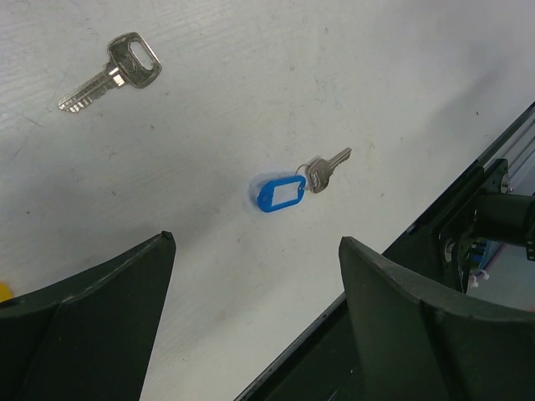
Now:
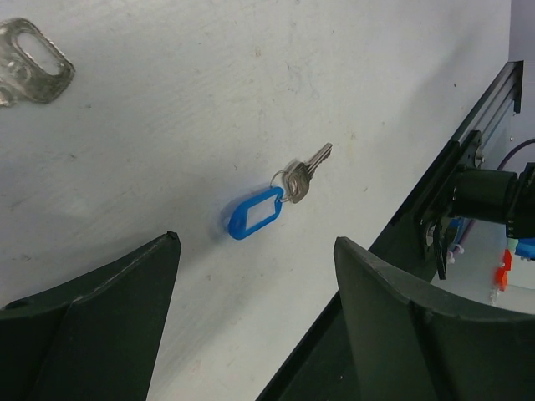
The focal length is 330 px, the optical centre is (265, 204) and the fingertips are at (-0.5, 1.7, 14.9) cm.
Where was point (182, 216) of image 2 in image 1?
[222, 184]
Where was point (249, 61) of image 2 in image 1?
[284, 73]
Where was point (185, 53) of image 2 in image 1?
[237, 63]
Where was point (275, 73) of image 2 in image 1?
[305, 85]
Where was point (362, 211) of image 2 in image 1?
[378, 214]
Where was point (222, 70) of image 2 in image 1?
[263, 78]
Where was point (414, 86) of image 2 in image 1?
[433, 109]
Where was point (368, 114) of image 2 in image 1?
[386, 128]
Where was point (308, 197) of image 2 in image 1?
[327, 191]
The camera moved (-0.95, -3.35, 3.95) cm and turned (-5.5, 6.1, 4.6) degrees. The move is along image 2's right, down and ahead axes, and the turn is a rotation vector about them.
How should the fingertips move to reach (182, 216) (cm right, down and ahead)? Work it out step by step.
In image 1: (222, 184)
Lens distortion: small
Corrected for the turn = (222, 184) rotated by (5.5, -6.1, -4.6) degrees = (182, 156)
Parallax in y = 156 − 216 = -60 px
Pixels from centre = 156 − 204 = -48 px
Depth = (focal length × move down − pixels from centre × move ahead) ÷ parallax = (330 × (-3.35) − (-48) × 3.95) ÷ (-60) = (-1105.5 − (-189.6)) ÷ (-60) = -915.9 ÷ (-60) = 15.3 cm
Right of the camera = (x − centre x) × depth ÷ focal length = (182 − 265) × 15.3 ÷ 330 = -3.8 cm
Down from the camera = (y − centre y) × depth ÷ focal length = (216 − 204) × 15.3 ÷ 330 = 0.6 cm
Offset = (right, down, depth) − fingertips = (-3.8, 0.6, 15.3) − (-0.5, 1.7, 14.9) = (-3.3, -1.1, 0.4) cm
Would closing now pinch that exact spot? maybe
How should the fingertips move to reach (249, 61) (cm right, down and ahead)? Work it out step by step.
In image 1: (284, 73)
Lens distortion: small
Corrected for the turn = (284, 73) rotated by (5.5, -6.1, -4.6) degrees = (237, 35)
Parallax in y = 35 − 61 = -26 px
Pixels from centre = 35 − 204 = -169 px
Depth = (focal length × move down − pixels from centre × move ahead) ÷ parallax = (330 × (-3.35) − (-169) × 3.95) ÷ (-26) = (-1105.5 − (-667.55)) ÷ (-26) = -437.95 ÷ (-26) = 16.8 cm
Right of the camera = (x − centre x) × depth ÷ focal length = (249 − 265) × 16.8 ÷ 330 = -0.8 cm
Down from the camera = (y − centre y) × depth ÷ focal length = (61 − 204) × 16.8 ÷ 330 = -7.3 cm
Offset = (right, down, depth) − fingertips = (-0.8, -7.3, 16.8) − (-0.5, 1.7, 14.9) = (-0.3, -9.0, 1.9) cm
Would closing now pinch that exact spot? no
